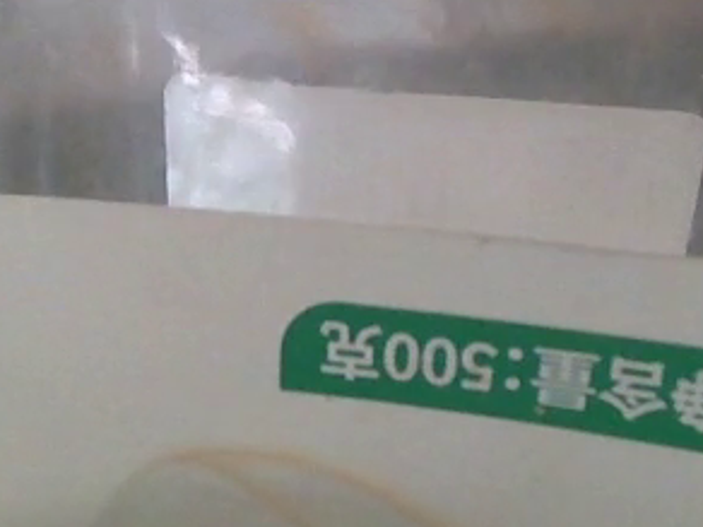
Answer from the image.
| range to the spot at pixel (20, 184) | 14cm |
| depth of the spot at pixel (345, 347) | 6cm |
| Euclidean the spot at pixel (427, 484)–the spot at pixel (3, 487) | 3cm |
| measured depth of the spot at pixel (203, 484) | 6cm |
